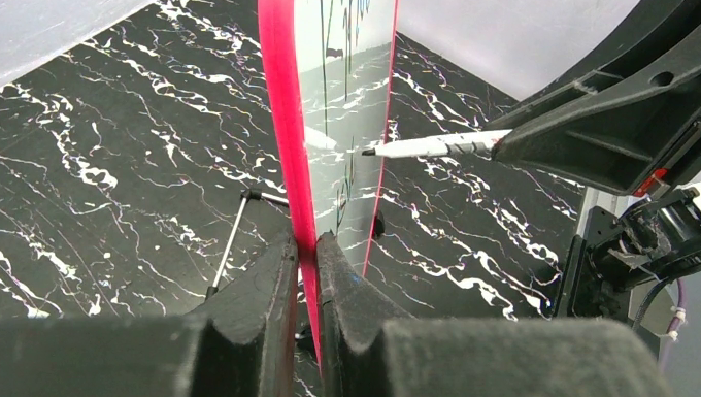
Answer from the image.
**camera to the marker located at (430, 146) distance pls**
9.0 inches

**At what distance from the camera does the surface at (196, 52) appear?**
24.4 inches

**Straight-line distance, the surface at (11, 149) to the marker located at (430, 146)?**
18.8 inches

**Checking: how far is the surface at (11, 149) from my camera right now?**
18.1 inches

**What is the depth value of the surface at (434, 1)?**
30.0 inches

**Estimate the true distance between the surface at (338, 108) and the surface at (434, 1).**
27.7 inches

**distance from the surface at (344, 204) to the surface at (404, 176)?**
16.4 inches

**In this picture, how far from the camera is the surface at (532, 142)?**
9.3 inches

